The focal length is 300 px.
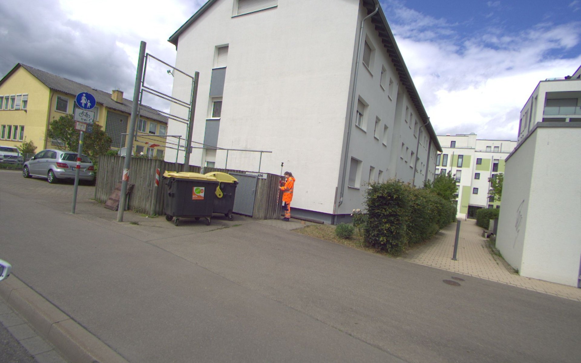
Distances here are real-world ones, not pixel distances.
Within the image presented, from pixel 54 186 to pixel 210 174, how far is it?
9.10 meters

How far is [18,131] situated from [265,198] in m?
37.4

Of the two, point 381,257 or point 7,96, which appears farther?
point 7,96

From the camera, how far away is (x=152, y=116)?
42.7m

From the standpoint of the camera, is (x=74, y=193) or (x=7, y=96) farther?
(x=7, y=96)

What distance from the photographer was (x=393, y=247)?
25.2 ft

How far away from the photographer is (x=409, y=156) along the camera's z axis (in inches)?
986

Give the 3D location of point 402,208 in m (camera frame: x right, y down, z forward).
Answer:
(2.93, 0.48, 7.94)

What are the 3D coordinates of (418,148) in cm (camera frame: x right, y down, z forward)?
(1207, -377, 2836)

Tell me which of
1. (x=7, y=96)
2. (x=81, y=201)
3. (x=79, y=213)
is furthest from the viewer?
(x=7, y=96)

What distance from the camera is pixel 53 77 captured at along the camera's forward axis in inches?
1409

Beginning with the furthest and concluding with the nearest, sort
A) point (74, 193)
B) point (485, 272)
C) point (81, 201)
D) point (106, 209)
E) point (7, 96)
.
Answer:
point (7, 96)
point (74, 193)
point (81, 201)
point (106, 209)
point (485, 272)

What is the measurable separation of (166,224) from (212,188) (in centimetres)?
149

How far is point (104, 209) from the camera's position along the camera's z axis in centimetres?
904

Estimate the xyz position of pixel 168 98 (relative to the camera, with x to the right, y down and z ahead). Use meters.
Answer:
(-3.31, -2.37, 8.02)

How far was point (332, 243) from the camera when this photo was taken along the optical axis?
8.27 meters

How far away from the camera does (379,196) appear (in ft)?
24.7

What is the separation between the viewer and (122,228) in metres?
6.87

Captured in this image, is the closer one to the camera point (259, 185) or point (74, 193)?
point (259, 185)

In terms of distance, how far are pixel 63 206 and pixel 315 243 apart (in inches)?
294

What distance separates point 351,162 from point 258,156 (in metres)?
4.45

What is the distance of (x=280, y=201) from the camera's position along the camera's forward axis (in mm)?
11252

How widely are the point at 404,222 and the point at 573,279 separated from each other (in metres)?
3.95
